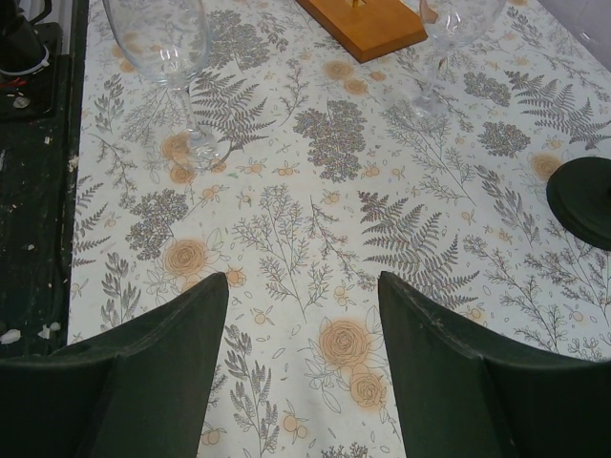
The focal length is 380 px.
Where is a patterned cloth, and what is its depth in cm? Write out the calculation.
Position in the image: (329, 195)
Opposite edges: (75, 229), (562, 229)
Apparent size = 562 - 75 = 487 px
Physical size: about 50.4 cm
Distance = focal length * physical size / apparent size = 380 * 50.4 / 487 = 39.3 cm
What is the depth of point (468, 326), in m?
0.090
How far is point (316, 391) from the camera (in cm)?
30.6
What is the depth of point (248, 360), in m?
0.318
